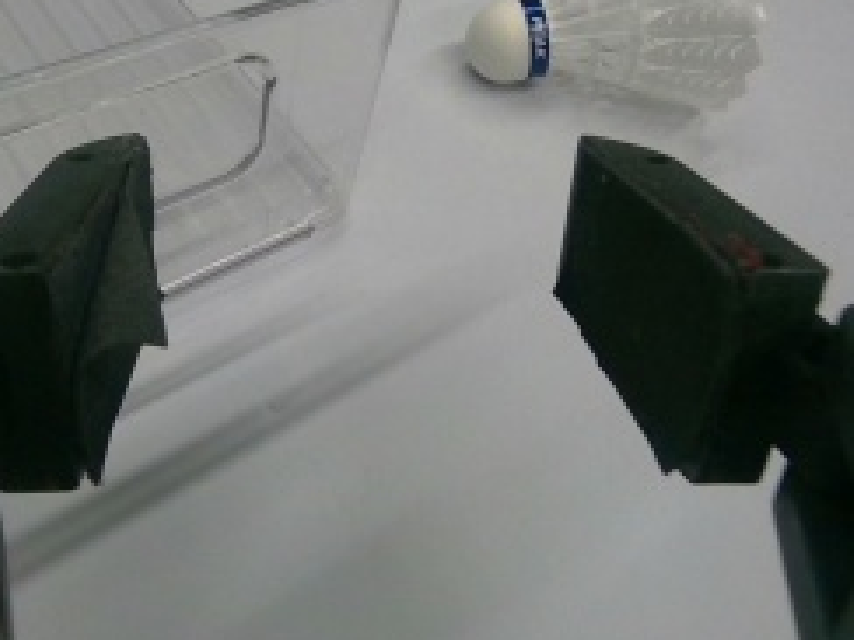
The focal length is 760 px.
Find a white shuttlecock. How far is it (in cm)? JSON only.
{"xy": [649, 29], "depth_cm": 22.3}
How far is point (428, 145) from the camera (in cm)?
22.8
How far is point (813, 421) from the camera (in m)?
0.075
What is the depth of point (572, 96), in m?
0.250
